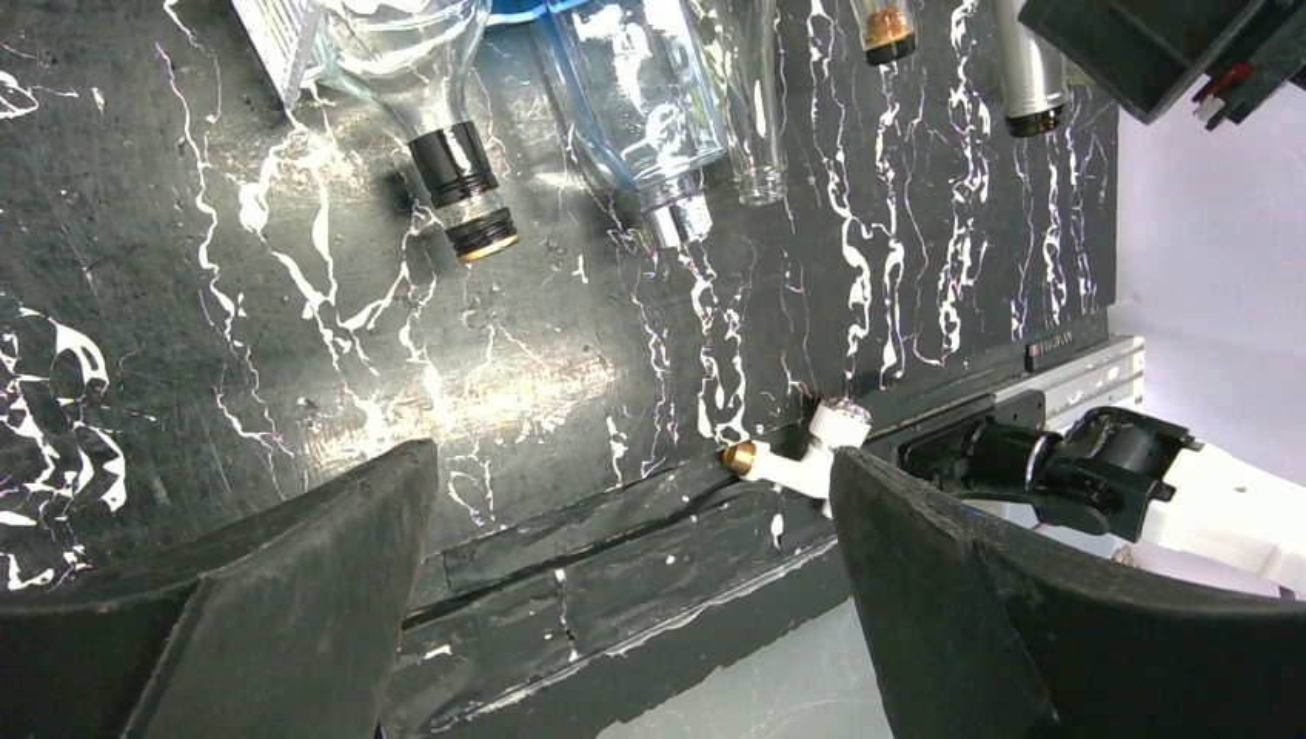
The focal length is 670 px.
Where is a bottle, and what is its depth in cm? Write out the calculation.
Location: (627, 73)
Endpoints: (576, 133), (713, 95)
Size in pixels = √((713 − 576)² + (133 − 95)²) = 142 px
Actual size ≈ 6.6 cm
Depth = focal length × actual size ÷ size in pixels = 670 × 6.6 ÷ 142 = 31.1 cm
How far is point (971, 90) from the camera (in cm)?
52.3
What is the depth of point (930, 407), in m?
0.553
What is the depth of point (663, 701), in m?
0.439
